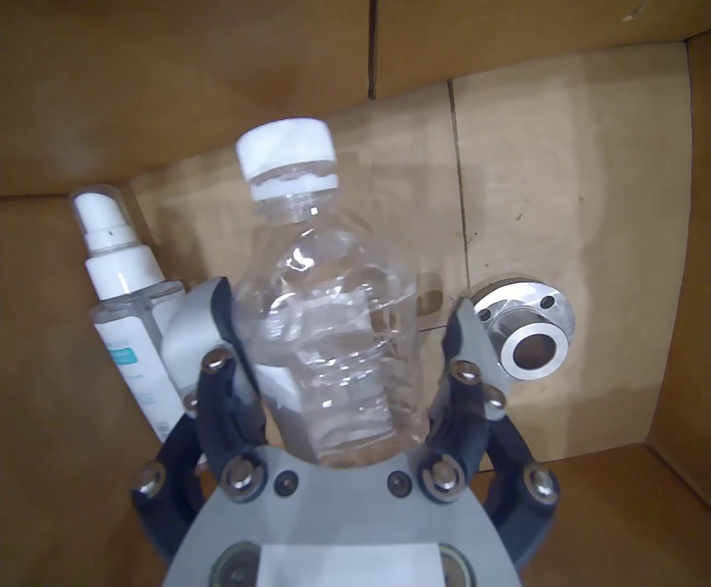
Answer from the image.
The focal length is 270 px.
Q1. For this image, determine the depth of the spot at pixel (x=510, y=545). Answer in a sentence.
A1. Along the camera's viewing axis, the spot at pixel (x=510, y=545) is 6 cm out.

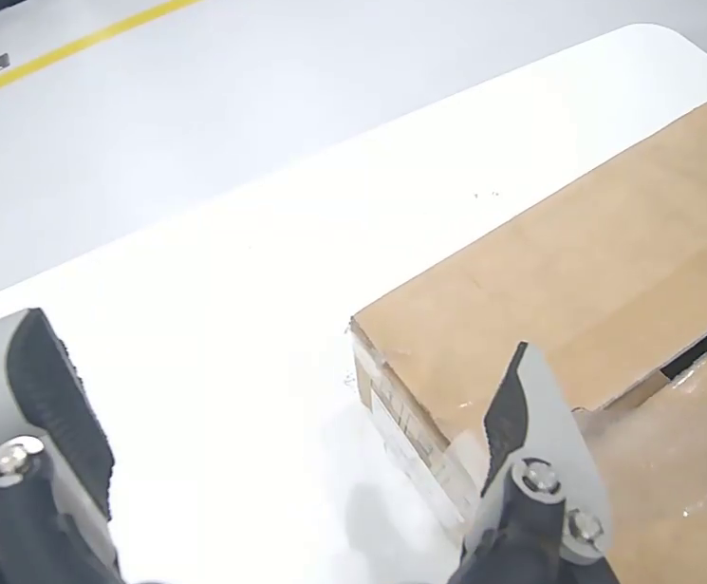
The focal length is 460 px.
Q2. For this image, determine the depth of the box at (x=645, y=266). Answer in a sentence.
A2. Along the camera's viewing axis, the box at (x=645, y=266) is 28 cm out.

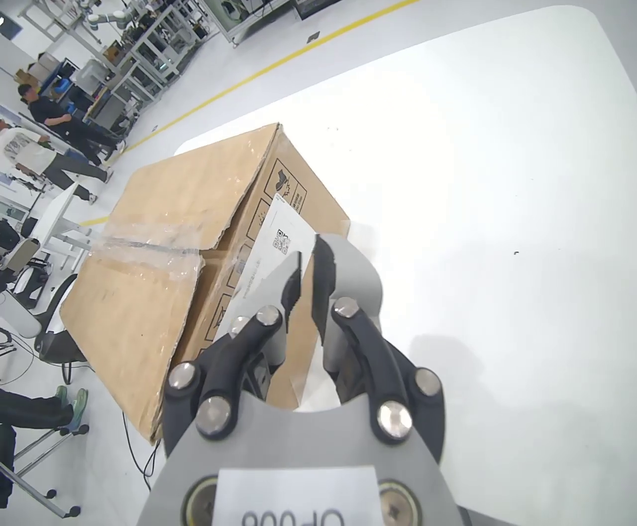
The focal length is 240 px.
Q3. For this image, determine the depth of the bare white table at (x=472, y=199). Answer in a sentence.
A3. Along the camera's viewing axis, the bare white table at (x=472, y=199) is 25 cm out.

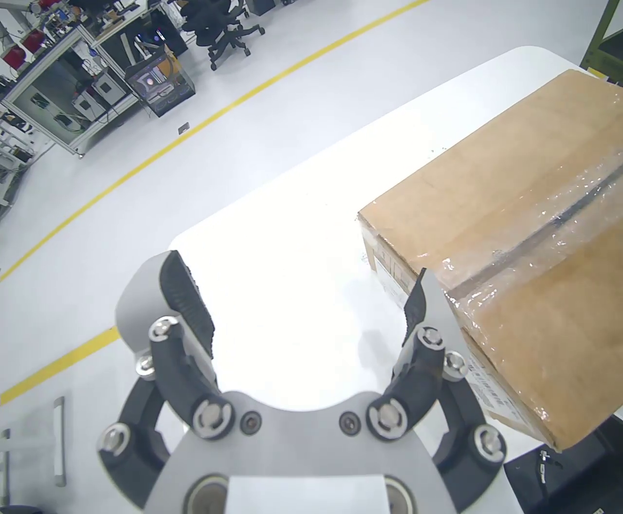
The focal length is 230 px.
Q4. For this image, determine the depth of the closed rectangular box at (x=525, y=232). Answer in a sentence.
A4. Along the camera's viewing axis, the closed rectangular box at (x=525, y=232) is 18 cm out.

